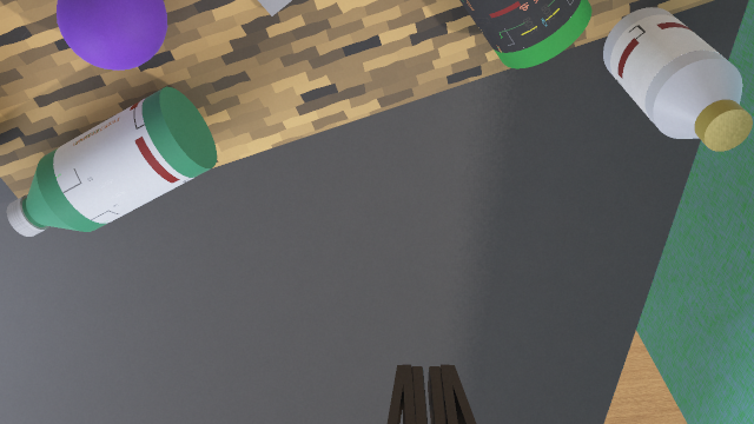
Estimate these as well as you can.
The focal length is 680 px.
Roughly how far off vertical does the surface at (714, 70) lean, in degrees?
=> 33 deg
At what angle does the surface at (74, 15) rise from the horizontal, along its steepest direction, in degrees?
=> 35 deg
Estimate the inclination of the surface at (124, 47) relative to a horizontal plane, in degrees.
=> 24 deg
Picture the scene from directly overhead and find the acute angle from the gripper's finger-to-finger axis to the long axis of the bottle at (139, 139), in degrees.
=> 28 deg
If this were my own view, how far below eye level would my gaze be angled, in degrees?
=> 52 deg
